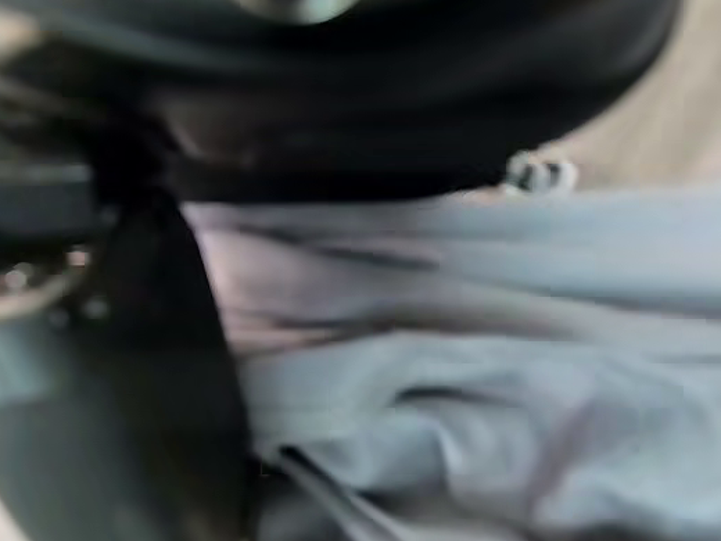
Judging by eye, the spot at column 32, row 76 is 65 mm from the camera.
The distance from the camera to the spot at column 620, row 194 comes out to 118 mm.
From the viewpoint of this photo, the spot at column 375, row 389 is 98 mm away.
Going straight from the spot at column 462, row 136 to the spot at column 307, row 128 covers 38 mm.
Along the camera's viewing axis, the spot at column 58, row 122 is 67 mm out.
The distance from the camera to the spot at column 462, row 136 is 103 mm.
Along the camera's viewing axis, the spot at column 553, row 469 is 109 mm out.
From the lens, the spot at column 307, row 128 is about 88 mm away.
